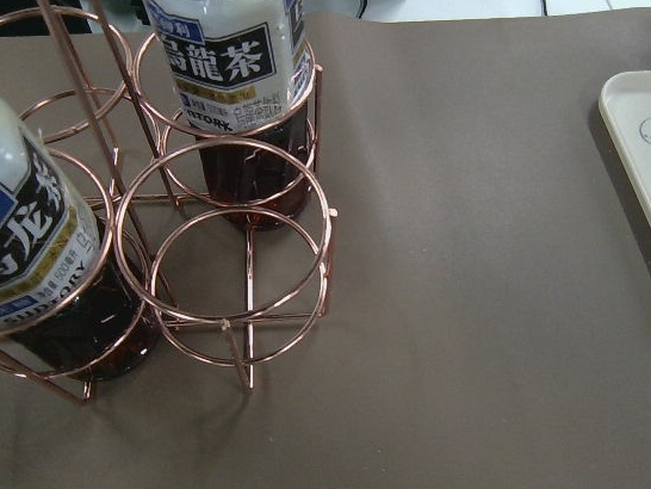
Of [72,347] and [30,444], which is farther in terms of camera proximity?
[30,444]

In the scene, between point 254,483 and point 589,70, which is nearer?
point 254,483

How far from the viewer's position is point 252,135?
0.255 m

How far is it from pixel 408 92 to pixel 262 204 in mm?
174

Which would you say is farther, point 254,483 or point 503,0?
point 503,0

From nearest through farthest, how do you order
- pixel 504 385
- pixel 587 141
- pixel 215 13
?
pixel 215 13 < pixel 504 385 < pixel 587 141

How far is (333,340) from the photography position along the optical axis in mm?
325

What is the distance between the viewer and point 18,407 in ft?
0.982

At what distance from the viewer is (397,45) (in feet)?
1.450

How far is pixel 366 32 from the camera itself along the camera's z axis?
447 mm

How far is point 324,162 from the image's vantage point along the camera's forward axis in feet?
1.265

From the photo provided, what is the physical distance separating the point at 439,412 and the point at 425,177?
16.0 centimetres

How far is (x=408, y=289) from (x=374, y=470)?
0.108m

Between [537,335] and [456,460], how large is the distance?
92 mm

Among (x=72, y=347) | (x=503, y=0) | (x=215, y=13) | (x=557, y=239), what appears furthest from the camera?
(x=503, y=0)

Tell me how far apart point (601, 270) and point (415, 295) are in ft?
0.412

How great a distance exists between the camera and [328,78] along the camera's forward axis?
1.387ft

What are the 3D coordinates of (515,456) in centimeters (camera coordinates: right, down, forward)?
(10.4, 11.6, 29.8)

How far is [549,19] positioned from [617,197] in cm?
17.7

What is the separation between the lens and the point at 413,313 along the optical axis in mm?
336

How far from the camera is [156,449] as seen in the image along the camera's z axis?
11.52 inches

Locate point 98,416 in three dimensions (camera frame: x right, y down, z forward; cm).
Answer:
(-12.2, 9.2, 29.9)

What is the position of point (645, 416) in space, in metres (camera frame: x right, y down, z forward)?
(0.184, 0.099, 0.312)
